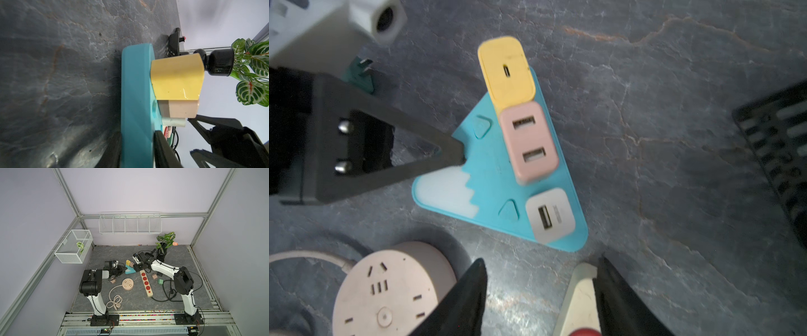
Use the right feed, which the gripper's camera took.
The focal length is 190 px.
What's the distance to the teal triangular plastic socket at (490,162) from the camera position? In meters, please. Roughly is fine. 0.14 meters
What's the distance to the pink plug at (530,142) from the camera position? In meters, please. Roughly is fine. 0.10 meters
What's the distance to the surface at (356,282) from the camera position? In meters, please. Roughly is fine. 0.16 meters
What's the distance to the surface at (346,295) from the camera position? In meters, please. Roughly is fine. 0.16 meters
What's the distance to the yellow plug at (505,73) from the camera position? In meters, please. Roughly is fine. 0.11 meters
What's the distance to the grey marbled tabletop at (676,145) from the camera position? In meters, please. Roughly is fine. 0.17 meters
